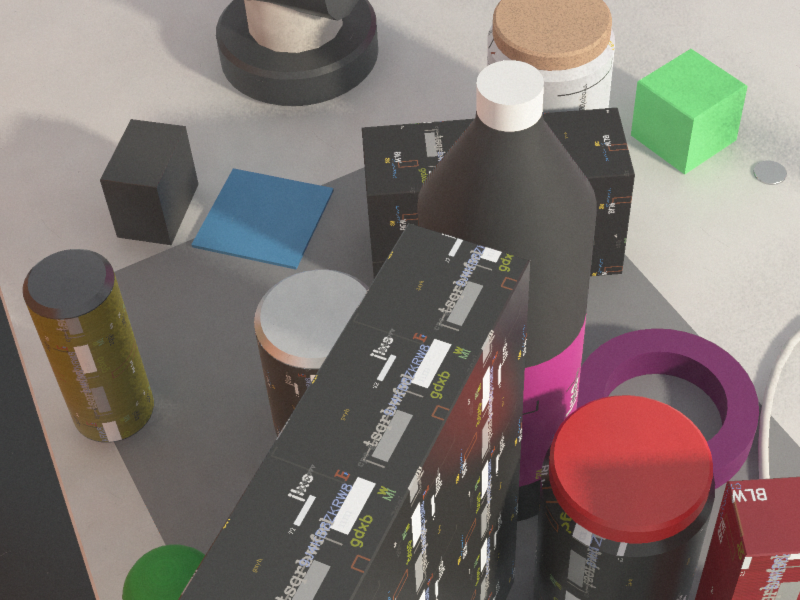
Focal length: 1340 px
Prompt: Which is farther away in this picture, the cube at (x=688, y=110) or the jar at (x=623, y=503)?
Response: The cube

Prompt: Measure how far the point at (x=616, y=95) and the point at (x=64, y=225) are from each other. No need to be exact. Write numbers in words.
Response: Forty-three centimetres

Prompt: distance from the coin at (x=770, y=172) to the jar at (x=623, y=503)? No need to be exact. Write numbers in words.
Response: Forty-two centimetres

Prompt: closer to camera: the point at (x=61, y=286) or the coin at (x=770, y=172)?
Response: The point at (x=61, y=286)

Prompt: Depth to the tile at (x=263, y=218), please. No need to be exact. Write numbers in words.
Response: Ninety-eight centimetres

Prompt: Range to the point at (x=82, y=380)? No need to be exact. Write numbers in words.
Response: Eighty-one centimetres

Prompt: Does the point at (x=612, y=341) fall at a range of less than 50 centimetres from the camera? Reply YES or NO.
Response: NO

